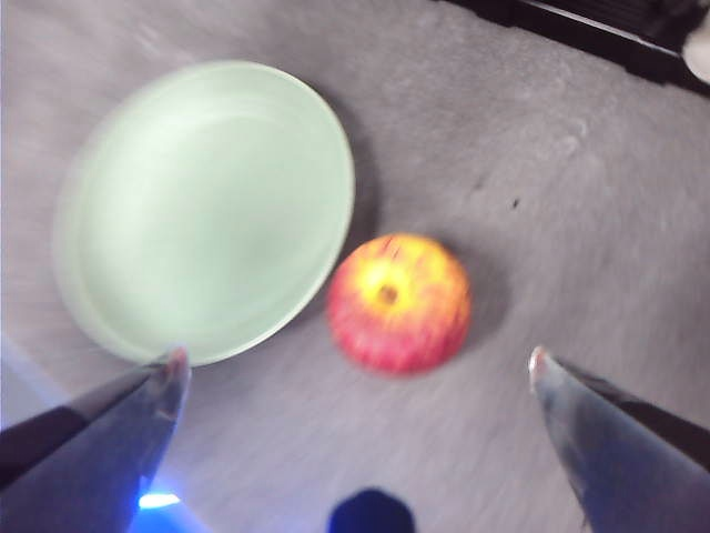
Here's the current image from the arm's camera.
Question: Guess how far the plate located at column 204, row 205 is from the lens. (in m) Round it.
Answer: About 0.34 metres.

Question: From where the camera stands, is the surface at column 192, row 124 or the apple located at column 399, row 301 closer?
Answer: That would be the apple located at column 399, row 301.

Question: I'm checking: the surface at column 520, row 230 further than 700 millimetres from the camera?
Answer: No.

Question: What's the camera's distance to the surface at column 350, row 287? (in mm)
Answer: About 241 millimetres from the camera.

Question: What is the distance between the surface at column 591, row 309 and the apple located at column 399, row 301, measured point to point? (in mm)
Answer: Somewhere around 112 millimetres.

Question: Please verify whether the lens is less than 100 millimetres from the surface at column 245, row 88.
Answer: No.

